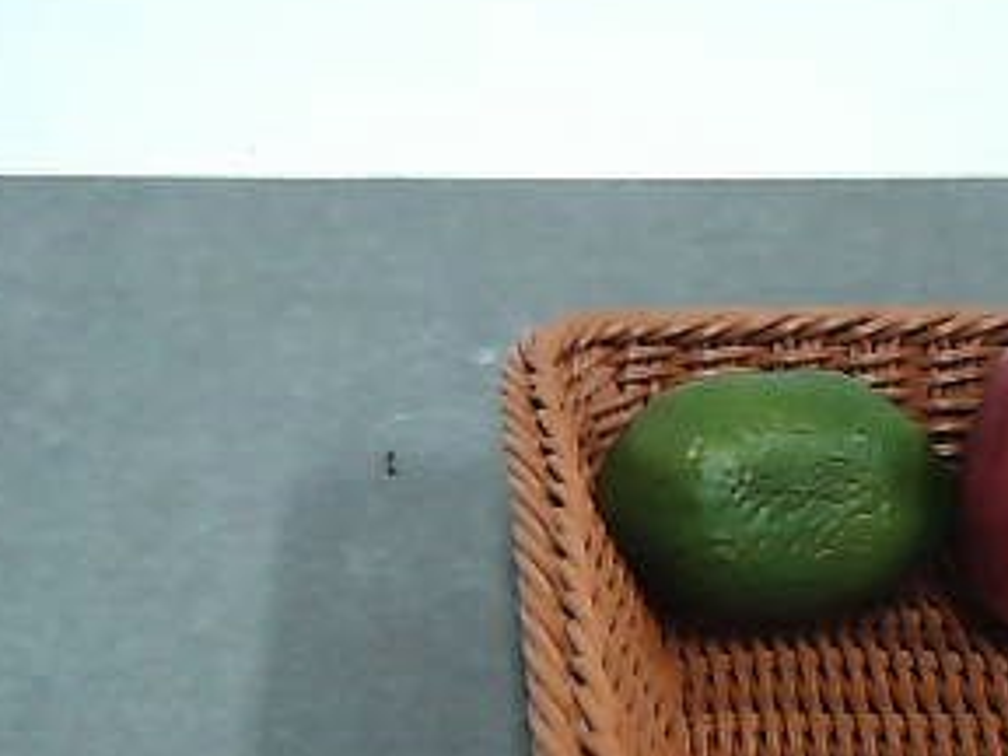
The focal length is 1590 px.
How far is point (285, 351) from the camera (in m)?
0.549
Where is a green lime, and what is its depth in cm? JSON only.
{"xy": [764, 495], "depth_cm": 34.5}
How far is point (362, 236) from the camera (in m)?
0.659
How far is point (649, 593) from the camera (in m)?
0.364
